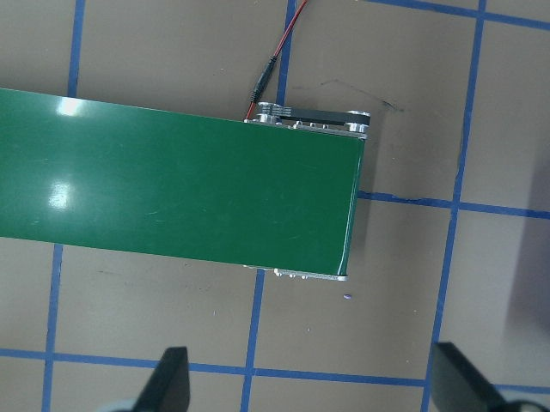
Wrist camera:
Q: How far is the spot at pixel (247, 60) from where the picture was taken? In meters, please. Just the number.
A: 0.474
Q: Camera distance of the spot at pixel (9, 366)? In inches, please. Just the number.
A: 18.9
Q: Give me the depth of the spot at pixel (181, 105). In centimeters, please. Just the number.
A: 47.2
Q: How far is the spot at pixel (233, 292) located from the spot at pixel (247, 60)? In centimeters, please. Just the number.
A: 28.3
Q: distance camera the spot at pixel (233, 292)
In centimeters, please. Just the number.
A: 49.5
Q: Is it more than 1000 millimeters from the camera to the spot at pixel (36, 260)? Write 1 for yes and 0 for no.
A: 0
